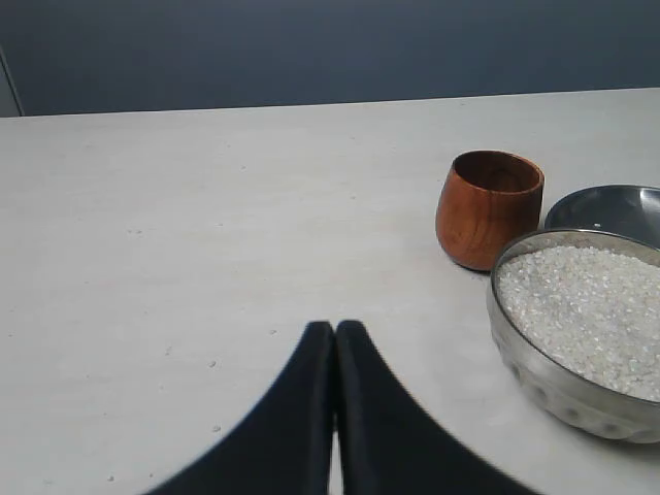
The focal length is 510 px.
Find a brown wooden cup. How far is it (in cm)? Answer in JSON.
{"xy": [491, 196], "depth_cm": 35.2}
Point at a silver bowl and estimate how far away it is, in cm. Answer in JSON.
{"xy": [613, 415], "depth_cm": 24.0}
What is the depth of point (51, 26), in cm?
84.0
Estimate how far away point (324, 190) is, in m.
0.498
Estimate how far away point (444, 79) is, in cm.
98.0
